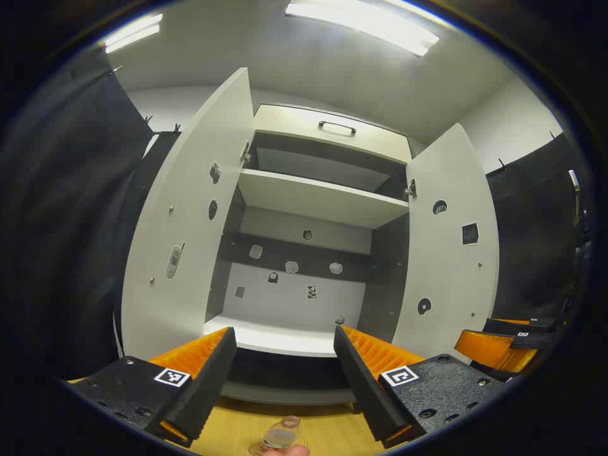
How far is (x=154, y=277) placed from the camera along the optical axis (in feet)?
0.576

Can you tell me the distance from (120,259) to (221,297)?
580 millimetres

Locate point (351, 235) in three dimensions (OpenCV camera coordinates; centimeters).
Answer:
(17.4, 3.2, 72.1)

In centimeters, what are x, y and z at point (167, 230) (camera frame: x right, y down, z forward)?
(-15.5, 0.2, 19.4)

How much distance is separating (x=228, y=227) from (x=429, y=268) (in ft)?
1.652

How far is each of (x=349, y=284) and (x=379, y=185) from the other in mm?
420

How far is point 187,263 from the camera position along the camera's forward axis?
10.21 inches

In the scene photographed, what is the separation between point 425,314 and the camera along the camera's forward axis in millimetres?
333

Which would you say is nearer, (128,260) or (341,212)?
(128,260)

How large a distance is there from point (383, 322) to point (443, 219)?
0.359m

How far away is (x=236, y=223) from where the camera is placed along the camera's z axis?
0.598 metres

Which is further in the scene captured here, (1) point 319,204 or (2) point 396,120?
(2) point 396,120

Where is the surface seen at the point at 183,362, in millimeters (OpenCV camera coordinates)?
(-64, 84, 72)

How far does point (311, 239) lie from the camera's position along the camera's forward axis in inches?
27.49

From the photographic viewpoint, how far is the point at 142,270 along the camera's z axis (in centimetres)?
15.1

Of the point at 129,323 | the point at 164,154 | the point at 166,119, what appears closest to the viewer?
the point at 129,323

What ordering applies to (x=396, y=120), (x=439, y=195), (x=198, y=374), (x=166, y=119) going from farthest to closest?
(x=396, y=120), (x=166, y=119), (x=439, y=195), (x=198, y=374)

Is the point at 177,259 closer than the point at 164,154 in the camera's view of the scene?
Yes

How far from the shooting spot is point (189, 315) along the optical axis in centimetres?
27.6

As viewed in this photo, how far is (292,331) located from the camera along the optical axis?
54.3 centimetres

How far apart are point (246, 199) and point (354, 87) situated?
1.935 metres

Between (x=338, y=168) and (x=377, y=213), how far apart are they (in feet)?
0.696

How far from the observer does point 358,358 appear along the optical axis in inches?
3.54
